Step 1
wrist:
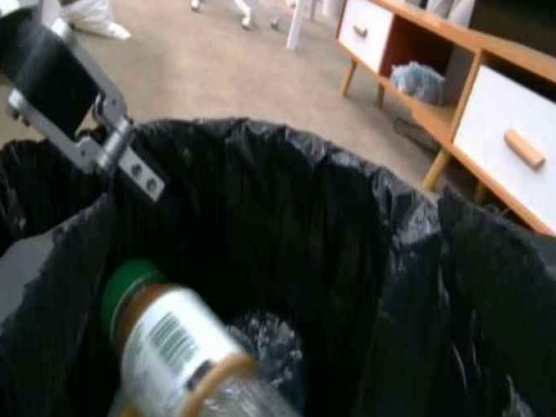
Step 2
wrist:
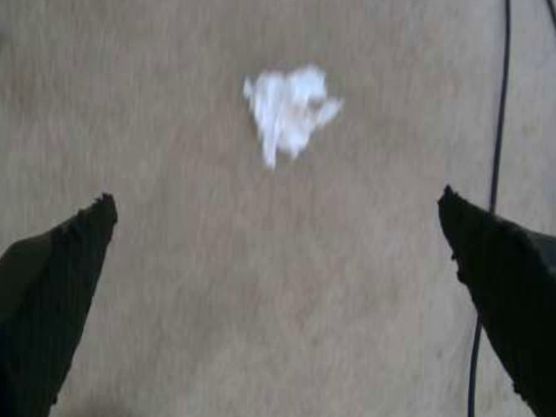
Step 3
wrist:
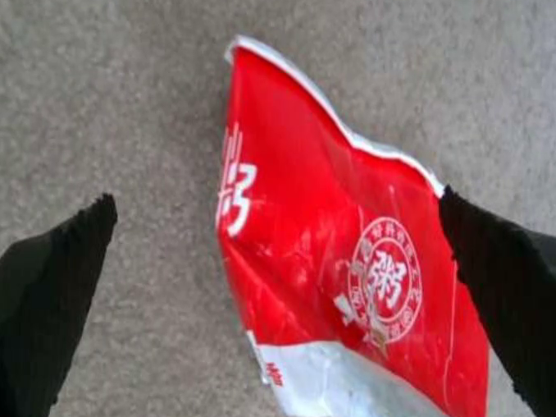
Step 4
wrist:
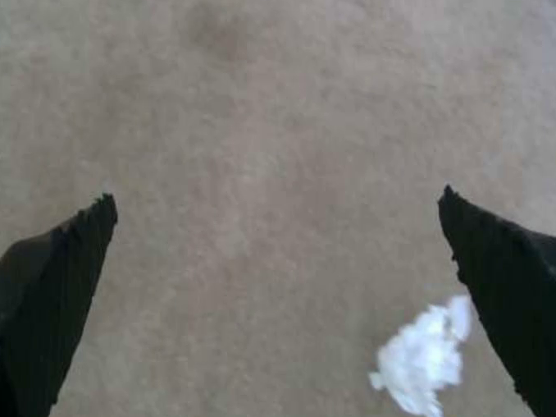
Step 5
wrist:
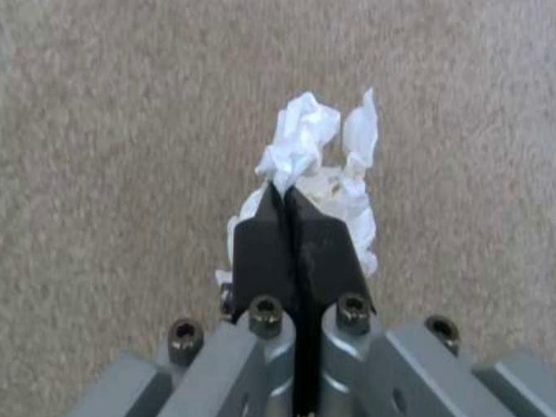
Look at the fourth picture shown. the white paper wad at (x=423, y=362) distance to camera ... 1 foot
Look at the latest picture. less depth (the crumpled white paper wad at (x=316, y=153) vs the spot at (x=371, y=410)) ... the spot at (x=371, y=410)
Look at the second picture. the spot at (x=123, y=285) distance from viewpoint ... 1 foot
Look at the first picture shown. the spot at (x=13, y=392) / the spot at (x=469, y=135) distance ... 4 feet
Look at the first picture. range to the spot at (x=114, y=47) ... 5 feet
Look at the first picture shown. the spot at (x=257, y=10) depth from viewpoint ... 10 feet
